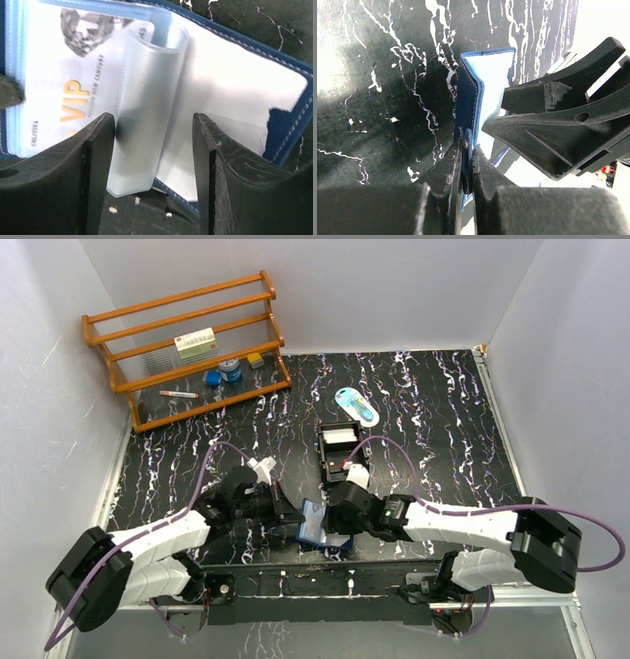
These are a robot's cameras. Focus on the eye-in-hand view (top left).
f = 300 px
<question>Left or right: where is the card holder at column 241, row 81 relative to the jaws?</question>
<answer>right</answer>
